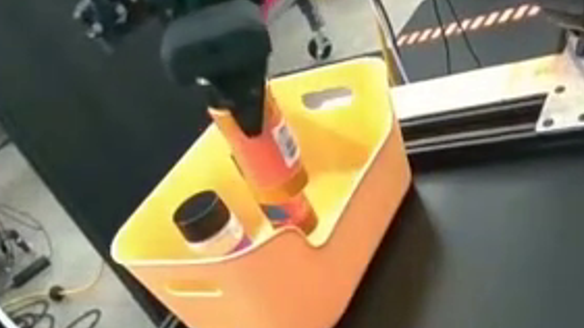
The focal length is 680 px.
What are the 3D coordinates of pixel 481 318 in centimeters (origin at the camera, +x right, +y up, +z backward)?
(13.5, -11.0, -47.3)

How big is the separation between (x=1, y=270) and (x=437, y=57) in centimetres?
214.2

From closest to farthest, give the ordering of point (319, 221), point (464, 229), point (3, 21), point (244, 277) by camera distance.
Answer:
1. point (244, 277)
2. point (464, 229)
3. point (319, 221)
4. point (3, 21)

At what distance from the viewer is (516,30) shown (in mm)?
2561

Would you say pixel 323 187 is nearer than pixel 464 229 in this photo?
No

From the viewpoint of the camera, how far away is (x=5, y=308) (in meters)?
2.787

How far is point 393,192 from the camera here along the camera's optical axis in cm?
61.1

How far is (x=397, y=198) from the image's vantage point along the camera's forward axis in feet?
2.036

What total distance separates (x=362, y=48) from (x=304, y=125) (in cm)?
264.9

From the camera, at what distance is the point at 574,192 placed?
542 millimetres

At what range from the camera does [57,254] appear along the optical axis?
10.239 feet

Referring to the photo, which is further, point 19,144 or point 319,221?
point 19,144

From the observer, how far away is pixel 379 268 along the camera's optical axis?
1.880 ft

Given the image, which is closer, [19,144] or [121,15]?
[121,15]

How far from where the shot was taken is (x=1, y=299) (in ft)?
9.394

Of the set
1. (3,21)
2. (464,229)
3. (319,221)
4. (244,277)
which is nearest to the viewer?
(244,277)

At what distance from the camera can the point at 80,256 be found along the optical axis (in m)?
2.990

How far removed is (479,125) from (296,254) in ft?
0.942

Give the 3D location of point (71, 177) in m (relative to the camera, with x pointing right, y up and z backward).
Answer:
(-0.567, -0.036, -1.722)

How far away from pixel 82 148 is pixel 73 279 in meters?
1.270

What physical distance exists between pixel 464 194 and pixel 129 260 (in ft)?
0.977

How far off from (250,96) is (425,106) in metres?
0.371

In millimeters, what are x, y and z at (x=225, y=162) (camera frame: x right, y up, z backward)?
(-66, 0, -664)
